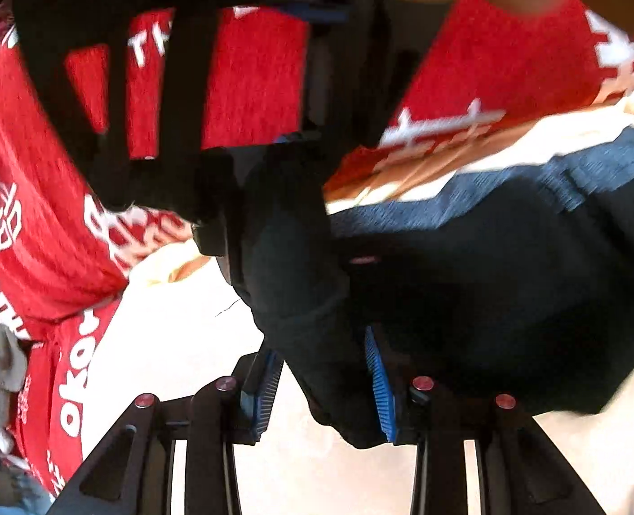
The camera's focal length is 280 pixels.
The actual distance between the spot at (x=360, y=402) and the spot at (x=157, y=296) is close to 36 centimetres.
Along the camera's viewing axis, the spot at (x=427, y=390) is 7 centimetres out.
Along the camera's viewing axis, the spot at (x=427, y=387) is 7 centimetres out.
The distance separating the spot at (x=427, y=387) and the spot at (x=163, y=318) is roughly 38 centimetres.
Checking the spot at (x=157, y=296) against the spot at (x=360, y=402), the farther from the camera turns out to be the spot at (x=157, y=296).
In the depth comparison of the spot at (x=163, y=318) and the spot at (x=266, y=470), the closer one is the spot at (x=266, y=470).
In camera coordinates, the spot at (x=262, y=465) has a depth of 21 centimetres.
